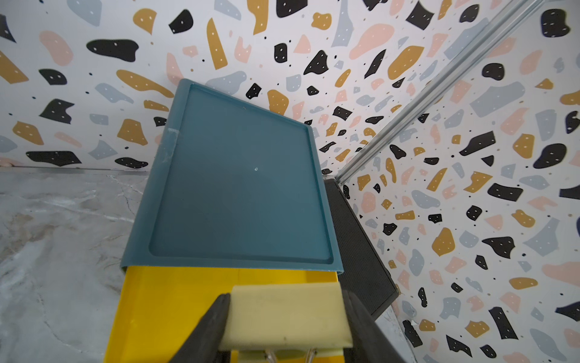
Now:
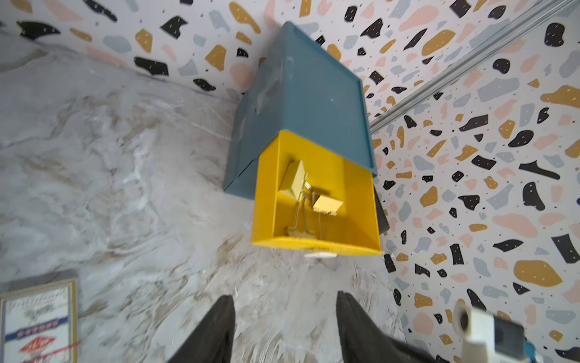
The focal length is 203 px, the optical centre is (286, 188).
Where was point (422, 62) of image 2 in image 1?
[393, 86]
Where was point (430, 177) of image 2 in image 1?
[438, 216]
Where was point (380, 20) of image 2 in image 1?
[322, 52]
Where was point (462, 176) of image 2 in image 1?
[481, 212]
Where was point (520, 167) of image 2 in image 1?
[561, 194]
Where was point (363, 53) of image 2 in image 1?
[315, 91]
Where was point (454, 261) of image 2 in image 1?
[502, 333]
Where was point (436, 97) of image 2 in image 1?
[421, 120]
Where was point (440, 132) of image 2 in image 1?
[437, 159]
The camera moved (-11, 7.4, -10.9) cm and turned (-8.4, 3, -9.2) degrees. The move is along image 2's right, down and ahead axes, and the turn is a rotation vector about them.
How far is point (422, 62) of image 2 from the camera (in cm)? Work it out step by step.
Same point in image 1: (393, 86)
Lens distortion: small, but non-square pixels can throw off triangulation
Estimated depth ≈ 52.7 cm
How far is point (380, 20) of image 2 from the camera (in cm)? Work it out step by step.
Same point in image 1: (322, 52)
Lens distortion: small, but non-square pixels can throw off triangulation
Estimated depth ≈ 40.9 cm
